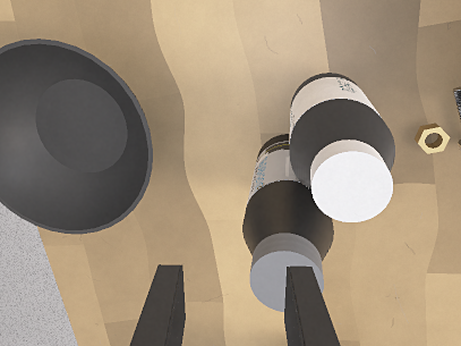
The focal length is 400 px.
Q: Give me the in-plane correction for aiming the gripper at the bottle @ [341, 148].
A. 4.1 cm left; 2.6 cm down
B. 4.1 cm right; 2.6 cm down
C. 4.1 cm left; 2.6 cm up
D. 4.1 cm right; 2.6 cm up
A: D
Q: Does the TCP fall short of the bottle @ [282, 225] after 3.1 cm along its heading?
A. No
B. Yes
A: B
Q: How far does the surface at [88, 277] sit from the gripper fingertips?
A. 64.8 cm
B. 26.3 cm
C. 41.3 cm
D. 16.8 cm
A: B
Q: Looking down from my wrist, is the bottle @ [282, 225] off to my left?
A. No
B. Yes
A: A
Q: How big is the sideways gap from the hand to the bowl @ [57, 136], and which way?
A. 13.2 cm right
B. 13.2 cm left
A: B
